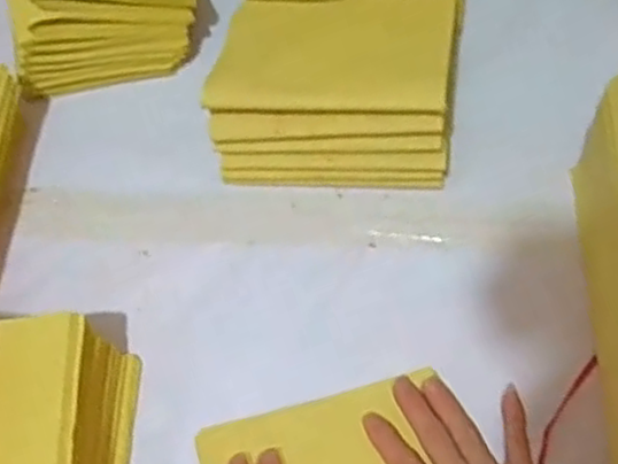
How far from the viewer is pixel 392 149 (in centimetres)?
54.7

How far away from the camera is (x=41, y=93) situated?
2.141 feet

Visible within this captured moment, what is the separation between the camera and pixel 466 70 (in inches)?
24.25

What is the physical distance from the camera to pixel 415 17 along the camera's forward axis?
19.54 inches

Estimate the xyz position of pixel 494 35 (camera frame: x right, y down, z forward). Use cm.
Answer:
(14.4, -15.1, 62.2)

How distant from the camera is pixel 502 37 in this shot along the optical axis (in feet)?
2.040

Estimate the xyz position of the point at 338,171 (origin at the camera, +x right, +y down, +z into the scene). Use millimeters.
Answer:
(22, -41, 569)

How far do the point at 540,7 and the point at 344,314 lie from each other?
283 millimetres

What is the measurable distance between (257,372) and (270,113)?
0.583 feet

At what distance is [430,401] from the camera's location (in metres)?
0.516

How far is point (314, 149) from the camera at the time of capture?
22.10 inches

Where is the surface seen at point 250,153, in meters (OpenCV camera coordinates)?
(-0.039, -0.054, 0.573)

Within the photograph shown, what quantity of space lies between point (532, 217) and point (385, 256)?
0.356ft

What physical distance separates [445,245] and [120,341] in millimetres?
236

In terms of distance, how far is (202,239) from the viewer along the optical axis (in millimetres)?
591

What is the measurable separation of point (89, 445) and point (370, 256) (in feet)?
0.726

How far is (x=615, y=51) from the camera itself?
0.598 metres

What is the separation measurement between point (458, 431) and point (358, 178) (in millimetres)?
186
